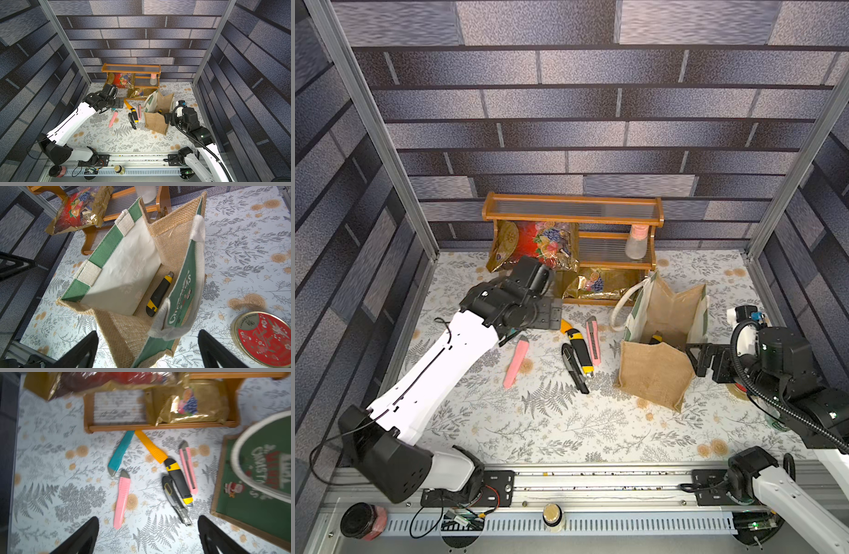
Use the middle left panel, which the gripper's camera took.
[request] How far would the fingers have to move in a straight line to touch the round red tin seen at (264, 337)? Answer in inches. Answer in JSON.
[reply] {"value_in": 11.1}
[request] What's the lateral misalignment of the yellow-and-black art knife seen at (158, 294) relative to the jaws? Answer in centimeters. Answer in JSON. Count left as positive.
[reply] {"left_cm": -4.0}
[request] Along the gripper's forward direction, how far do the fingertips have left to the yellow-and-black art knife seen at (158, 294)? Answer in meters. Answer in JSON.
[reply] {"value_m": 0.232}
